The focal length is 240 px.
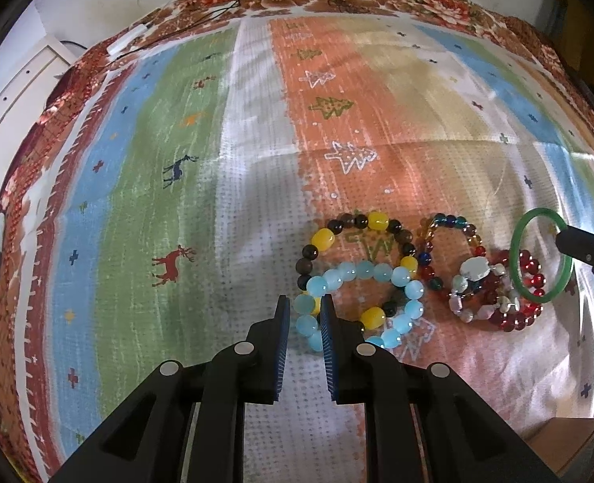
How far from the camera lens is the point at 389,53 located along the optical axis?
10.03 inches

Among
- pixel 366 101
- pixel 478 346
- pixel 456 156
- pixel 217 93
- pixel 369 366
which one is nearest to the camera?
pixel 369 366

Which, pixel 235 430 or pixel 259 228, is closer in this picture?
pixel 235 430

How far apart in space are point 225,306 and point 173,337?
42 millimetres

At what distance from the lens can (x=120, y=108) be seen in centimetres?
25.9

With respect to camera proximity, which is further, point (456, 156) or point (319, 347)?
point (456, 156)

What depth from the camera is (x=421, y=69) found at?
235 mm

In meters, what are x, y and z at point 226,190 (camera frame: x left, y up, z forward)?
(0.052, 0.037, 0.172)

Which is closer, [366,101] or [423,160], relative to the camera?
[423,160]

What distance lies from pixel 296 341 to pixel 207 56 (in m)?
0.405

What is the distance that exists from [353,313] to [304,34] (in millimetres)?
409

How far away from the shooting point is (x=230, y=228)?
159 mm

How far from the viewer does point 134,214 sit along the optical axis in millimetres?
173

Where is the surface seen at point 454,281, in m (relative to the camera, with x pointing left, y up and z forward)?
(-0.099, -0.025, 0.129)

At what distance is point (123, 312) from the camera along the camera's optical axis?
140mm

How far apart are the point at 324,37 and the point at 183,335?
0.422 metres

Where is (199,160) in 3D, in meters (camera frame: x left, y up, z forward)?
(0.083, 0.069, 0.188)

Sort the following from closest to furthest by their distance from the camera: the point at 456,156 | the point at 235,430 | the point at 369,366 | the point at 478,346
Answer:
1. the point at 235,430
2. the point at 369,366
3. the point at 478,346
4. the point at 456,156

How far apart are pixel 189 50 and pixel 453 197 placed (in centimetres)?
47.6

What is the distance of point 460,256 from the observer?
144mm

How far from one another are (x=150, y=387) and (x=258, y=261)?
0.104 meters

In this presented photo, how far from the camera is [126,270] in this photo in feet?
0.503

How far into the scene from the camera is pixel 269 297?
0.458ft
